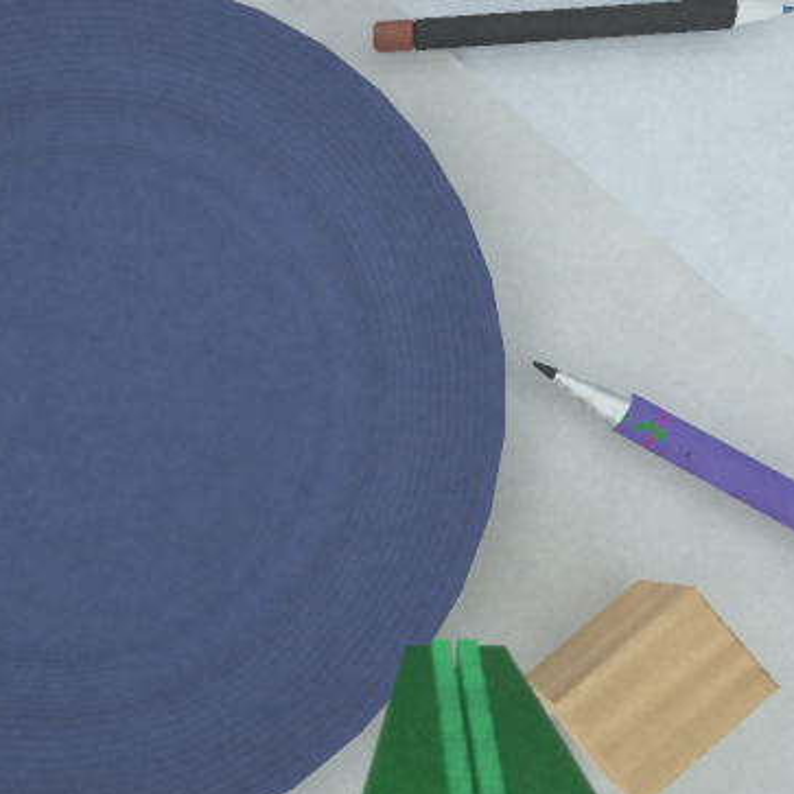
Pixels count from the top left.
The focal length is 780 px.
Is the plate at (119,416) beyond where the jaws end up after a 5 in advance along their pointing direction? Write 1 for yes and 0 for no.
0
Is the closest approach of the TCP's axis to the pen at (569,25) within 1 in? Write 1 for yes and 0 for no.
0
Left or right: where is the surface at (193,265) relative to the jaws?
Left.
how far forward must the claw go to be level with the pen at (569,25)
13.8 cm.
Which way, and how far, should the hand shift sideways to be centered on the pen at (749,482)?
7.2 cm right.
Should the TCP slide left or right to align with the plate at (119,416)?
Left.
